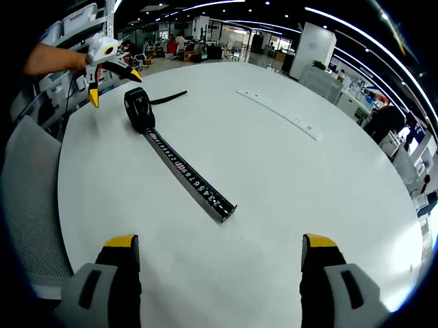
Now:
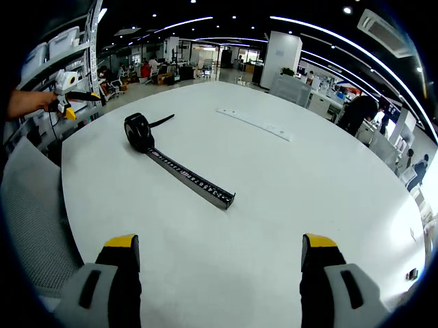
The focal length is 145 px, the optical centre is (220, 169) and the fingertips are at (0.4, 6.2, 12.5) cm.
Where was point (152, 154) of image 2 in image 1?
[150, 135]
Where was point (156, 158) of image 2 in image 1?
[152, 142]
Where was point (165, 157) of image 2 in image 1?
[163, 141]
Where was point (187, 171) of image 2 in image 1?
[183, 162]
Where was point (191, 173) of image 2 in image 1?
[188, 167]
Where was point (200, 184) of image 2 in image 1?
[195, 184]
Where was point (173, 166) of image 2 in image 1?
[169, 154]
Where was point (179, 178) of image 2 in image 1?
[172, 171]
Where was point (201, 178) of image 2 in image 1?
[198, 176]
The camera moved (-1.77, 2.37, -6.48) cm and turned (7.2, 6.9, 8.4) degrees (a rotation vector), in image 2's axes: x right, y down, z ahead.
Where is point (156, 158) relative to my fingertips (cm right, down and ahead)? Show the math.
In image 1: (152, 142)
Lens distortion: small
Corrected for the turn = (152, 142) rotated by (-7.2, -6.9, -8.4) degrees = (128, 171)
Disparity in x = 128 - 156 = -28 px
Pixels from centre = 128 - 220 = -92 px
Depth = (focal length × move right - pixels from centre × move ahead) / disparity = (145 × (-1.77) - (-92) × (-6.48)) / (-28) = (-256.65 - 596.16) / (-28) = -852.81 / (-28) = 30.5 cm
Right of the camera ≈ -14.6 cm
Down from the camera ≈ -2.4 cm
Offset = (right, down, depth) - fingertips = (-14.6, -2.4, 30.5) - (0.4, 6.2, 12.5) = (-15.0, -8.6, 18.0) cm
Is that point where the fingertips would close? no
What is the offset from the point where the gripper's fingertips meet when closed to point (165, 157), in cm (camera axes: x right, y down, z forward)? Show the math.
In image 1: (163, 141)
Lens distortion: small
Corrected for the turn = (163, 141) rotated by (-7.2, -6.9, -8.4) degrees = (140, 169)
Disparity in x = 140 - 165 = -25 px
Pixels from centre = 140 - 220 = -80 px
Depth = (focal length × move right - pixels from centre × move ahead) / disparity = (145 × (-1.77) - (-80) × (-6.48)) / (-25) = (-256.65 - 518.4) / (-25) = -775.05 / (-25) = 31.0 cm
Right of the camera ≈ -12.4 cm
Down from the camera ≈ -2.7 cm
Offset = (right, down, depth) - fingertips = (-12.4, -2.7, 31.0) - (0.4, 6.2, 12.5) = (-12.8, -8.9, 18.5) cm
Is that point where the fingertips would close? no
